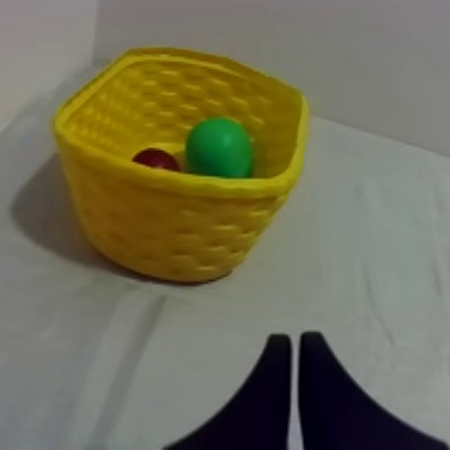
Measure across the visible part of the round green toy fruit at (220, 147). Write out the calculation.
Physical size: about 6.0 cm
Endpoints: (186, 147), (251, 147)
Apparent size = 251 - 186 = 65 px
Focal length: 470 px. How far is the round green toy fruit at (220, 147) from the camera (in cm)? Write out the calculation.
Distance = focal length * physical size / apparent size = 470 * 6.0 / 65 = 43.4 cm
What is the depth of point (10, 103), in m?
0.446
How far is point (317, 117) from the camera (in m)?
0.656
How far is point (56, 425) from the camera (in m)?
0.226
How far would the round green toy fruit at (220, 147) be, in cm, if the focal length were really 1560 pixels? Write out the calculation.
Distance = focal length * physical size / apparent size = 1560 * 6.0 / 65 = 144.0 cm
